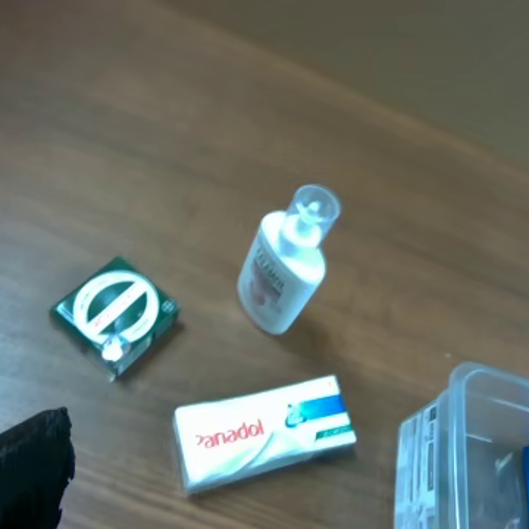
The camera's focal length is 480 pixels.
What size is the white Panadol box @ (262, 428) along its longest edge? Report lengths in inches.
4.7 inches, roughly.
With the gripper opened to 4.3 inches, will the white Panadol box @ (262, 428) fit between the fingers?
yes
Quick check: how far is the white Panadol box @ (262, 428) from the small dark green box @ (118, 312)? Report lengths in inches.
Estimated: 5.0 inches.
